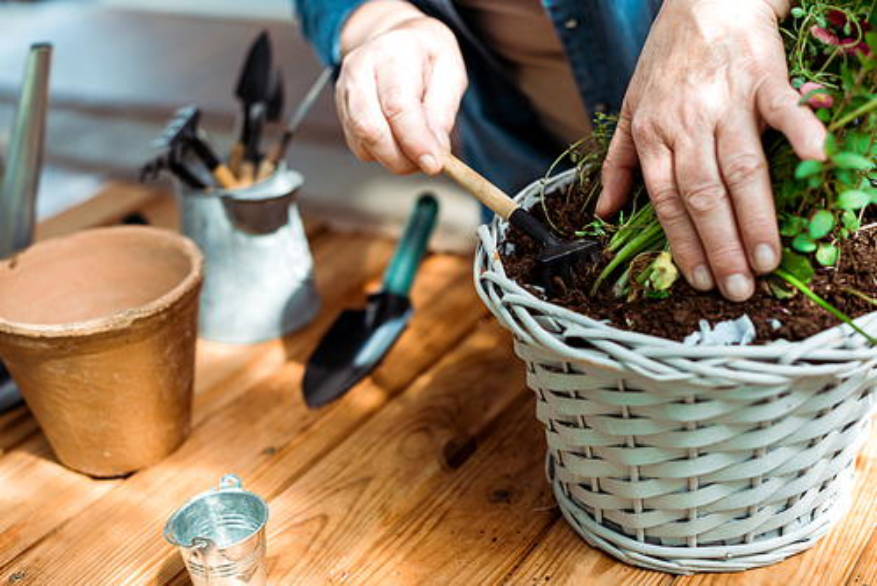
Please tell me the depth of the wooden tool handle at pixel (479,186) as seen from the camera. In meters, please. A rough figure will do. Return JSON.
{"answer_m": 0.88}
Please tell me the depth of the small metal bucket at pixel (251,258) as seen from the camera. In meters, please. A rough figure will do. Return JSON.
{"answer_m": 1.13}
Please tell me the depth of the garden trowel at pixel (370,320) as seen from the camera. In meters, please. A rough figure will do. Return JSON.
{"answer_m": 1.12}
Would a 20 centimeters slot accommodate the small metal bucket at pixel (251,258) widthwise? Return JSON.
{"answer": true}
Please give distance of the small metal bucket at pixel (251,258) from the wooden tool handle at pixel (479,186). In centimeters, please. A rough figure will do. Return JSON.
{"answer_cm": 33}
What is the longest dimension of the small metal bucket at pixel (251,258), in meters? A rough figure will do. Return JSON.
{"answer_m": 0.15}
